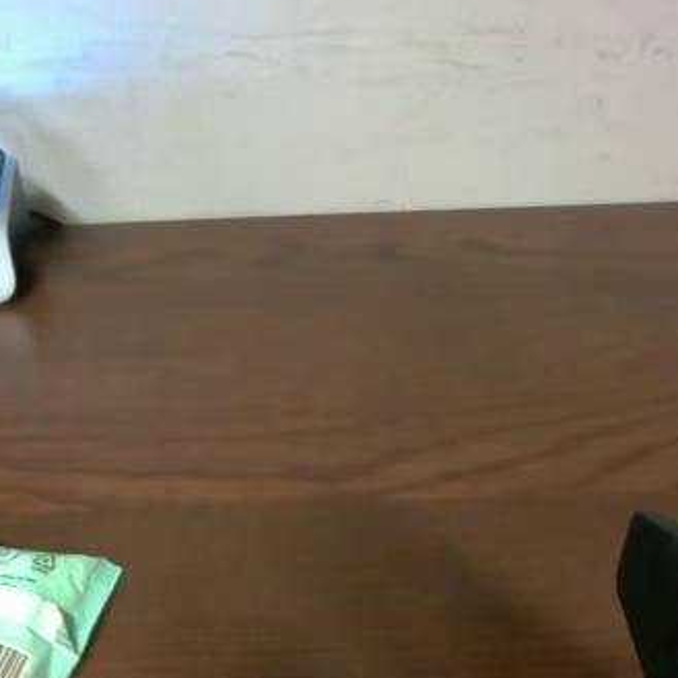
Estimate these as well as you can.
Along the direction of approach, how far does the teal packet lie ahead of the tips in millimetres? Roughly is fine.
117 millimetres
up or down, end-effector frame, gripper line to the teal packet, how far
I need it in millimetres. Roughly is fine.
down by 125 millimetres
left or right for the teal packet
left
